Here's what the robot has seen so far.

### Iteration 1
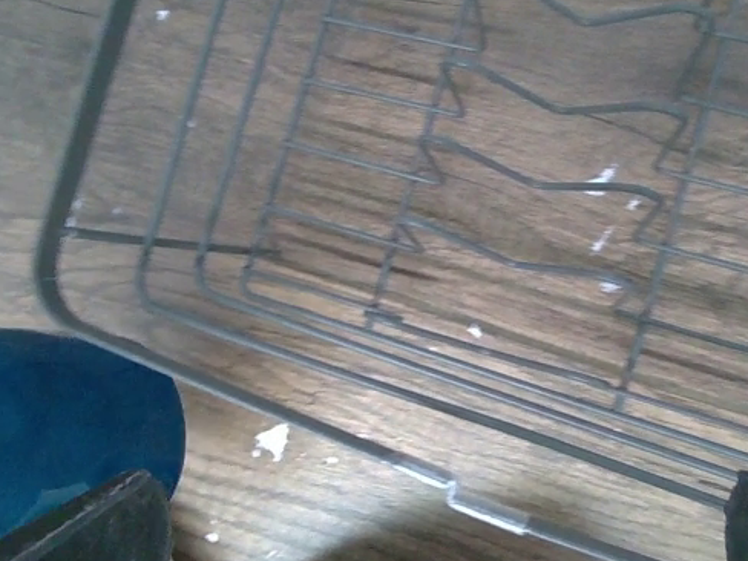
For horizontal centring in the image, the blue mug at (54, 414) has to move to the right.

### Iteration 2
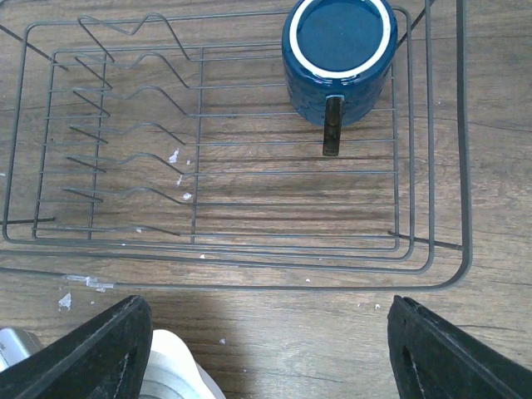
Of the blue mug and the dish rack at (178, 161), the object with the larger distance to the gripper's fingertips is the dish rack.
